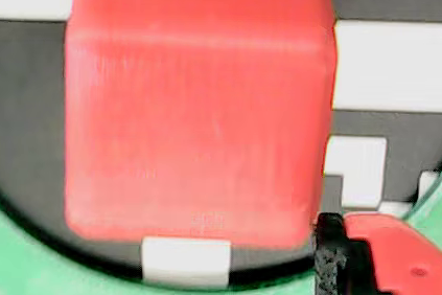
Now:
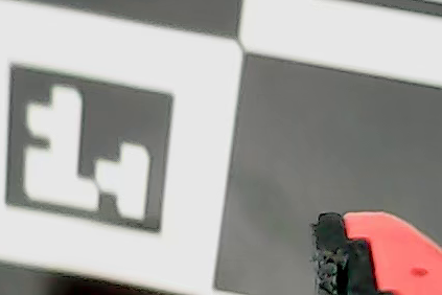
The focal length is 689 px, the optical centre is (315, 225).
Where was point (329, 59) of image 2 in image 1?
out of view
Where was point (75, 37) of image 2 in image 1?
out of view
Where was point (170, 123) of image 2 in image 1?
out of view
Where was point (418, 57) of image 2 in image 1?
out of view
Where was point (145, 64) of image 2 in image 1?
out of view
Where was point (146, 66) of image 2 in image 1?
out of view
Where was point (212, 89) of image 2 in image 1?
out of view
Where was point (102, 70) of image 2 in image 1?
out of view
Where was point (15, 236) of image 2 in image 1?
out of view
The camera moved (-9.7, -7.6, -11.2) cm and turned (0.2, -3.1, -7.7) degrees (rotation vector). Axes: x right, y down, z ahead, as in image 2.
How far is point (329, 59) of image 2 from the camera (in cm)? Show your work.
Same point in image 1: out of view, so can't triangulate
Estimated depth ≈ 18.9 cm
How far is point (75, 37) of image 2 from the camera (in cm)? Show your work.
Same point in image 1: out of view, so can't triangulate
Estimated depth ≈ 19.0 cm
